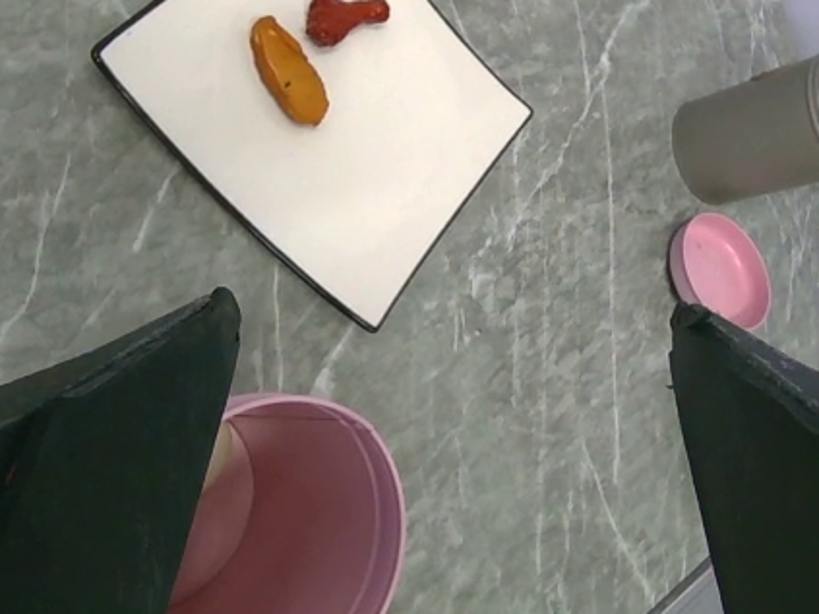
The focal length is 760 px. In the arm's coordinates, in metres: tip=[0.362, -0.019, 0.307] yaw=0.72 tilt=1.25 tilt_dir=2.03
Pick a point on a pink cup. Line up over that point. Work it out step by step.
Pink cup: at (283, 539)
Going straight down, the gripper lands at: (104, 387)
Offset right in the image ≈ 0.078 m
Offset up in the image ≈ -0.070 m
Image right, in the arm's axes = (cos(yaw), sin(yaw)) = (cos(0.72), sin(0.72)) = (0.752, 0.659)
Image up, in the arm's axes = (-sin(yaw), cos(yaw)) = (-0.659, 0.752)
Move = offset right × image right + offset up × image up = 0.078 × (0.752, 0.659) + (-0.070) × (-0.659, 0.752) = (0.105, -0.001) m
Goal = tip + move = (0.362, -0.019) + (0.105, -0.001) = (0.467, -0.020) m
Length of the move = √(0.105² + (-0.001)²) = 0.105 m
Lined up before the move (within 0.02 m)? 0.105 ≥ 0.02, so no
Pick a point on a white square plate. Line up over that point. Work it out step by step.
White square plate: at (388, 192)
Going straight down, the gripper lands at: (104, 387)
Offset right in the image ≈ 0.148 m
Offset up in the image ≈ 0.129 m
Image right, in the arm's axes = (cos(yaw), sin(yaw)) = (cos(0.72), sin(0.72)) = (0.752, 0.659)
Image up, in the arm's axes = (-sin(yaw), cos(yaw)) = (-0.659, 0.752)
Move = offset right × image right + offset up × image up = 0.148 × (0.752, 0.659) + 0.129 × (-0.659, 0.752) = (0.026, 0.195) m
Goal = tip + move = (0.362, -0.019) + (0.026, 0.195) = (0.388, 0.176) m
Length of the move = √(0.026² + 0.195²) = 0.197 m
Lined up before the move (within 0.02 m)? 0.197 ≥ 0.02, so no
